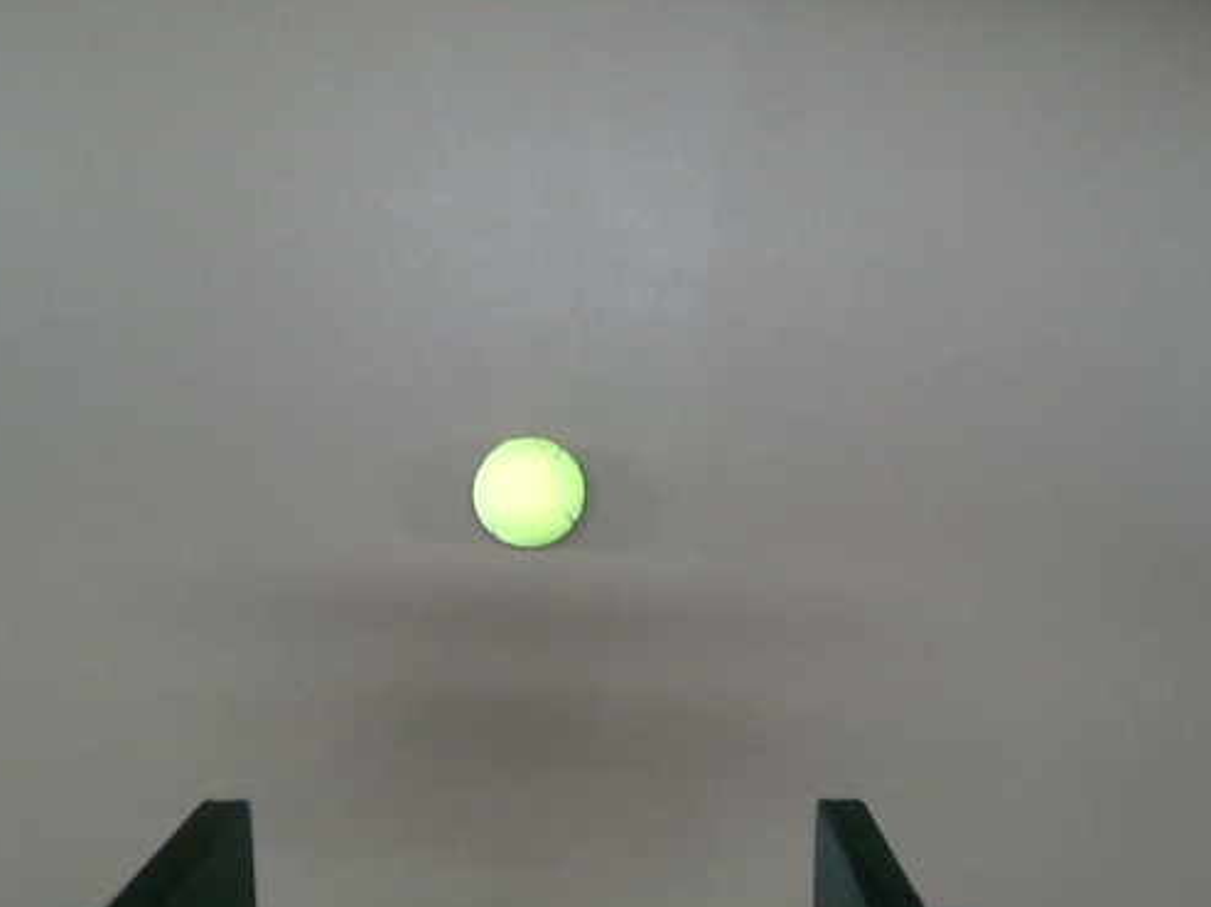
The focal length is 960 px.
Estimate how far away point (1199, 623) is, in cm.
61.3
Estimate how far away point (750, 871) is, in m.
0.626
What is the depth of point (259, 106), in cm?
58.4
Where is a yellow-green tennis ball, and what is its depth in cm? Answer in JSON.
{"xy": [526, 480], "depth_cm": 55.5}
